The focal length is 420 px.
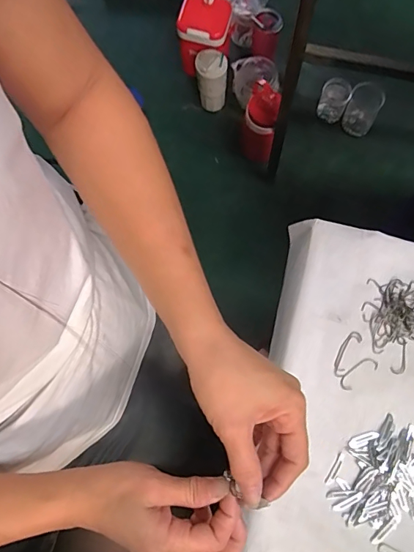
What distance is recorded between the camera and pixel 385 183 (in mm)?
1441

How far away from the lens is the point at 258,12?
4.528 feet

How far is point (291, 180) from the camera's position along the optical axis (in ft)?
4.690

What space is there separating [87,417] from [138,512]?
12.9 centimetres

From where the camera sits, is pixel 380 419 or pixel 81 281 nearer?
pixel 81 281

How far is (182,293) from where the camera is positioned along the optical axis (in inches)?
11.01

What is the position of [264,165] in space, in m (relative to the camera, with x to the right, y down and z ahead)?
(0.193, -0.359, 1.431)

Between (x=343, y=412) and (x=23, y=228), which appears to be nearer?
(x=23, y=228)

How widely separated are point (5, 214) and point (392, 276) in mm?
403

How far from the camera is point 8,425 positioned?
333mm

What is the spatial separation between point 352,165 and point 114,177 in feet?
4.352

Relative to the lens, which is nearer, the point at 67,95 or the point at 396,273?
the point at 67,95

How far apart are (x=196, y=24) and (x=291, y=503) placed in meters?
1.341

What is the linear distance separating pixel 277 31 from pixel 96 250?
124.5 cm

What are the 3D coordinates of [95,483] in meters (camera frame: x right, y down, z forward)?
(-0.077, 0.145, 0.284)

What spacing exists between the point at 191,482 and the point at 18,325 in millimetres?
159

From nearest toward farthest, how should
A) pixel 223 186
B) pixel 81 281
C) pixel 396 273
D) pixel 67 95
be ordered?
pixel 67 95
pixel 81 281
pixel 396 273
pixel 223 186

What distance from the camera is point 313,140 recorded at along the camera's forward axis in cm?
146.5

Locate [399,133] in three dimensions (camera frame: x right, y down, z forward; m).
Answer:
(0.672, -0.490, 1.481)

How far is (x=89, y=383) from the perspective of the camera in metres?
0.367

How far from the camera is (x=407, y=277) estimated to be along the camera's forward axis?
47.5cm

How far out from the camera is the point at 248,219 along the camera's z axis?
4.953ft

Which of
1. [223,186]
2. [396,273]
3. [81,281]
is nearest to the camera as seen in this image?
[81,281]
